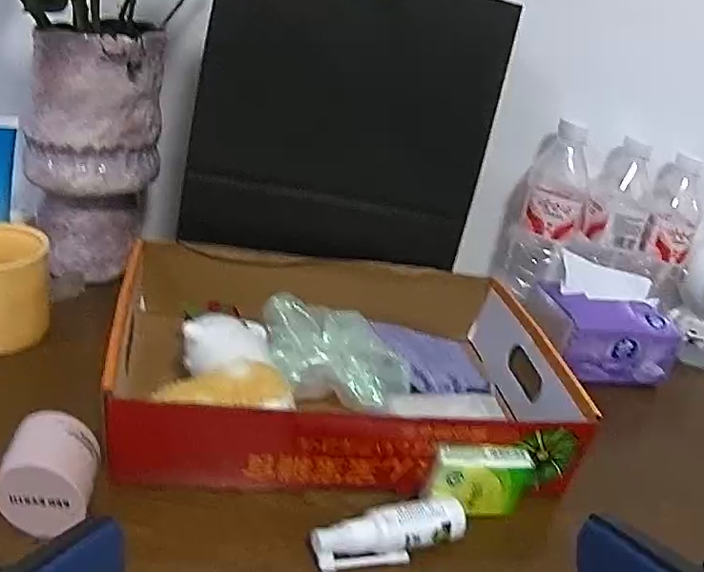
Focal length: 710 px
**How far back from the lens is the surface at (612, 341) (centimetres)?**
64.1 cm

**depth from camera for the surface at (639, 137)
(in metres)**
0.726 m

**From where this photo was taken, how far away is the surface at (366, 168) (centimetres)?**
60.6 cm

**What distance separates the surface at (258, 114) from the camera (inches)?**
23.0 in

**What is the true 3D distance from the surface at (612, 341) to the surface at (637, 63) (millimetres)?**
301 mm

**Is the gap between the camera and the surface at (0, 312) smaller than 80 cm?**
Yep

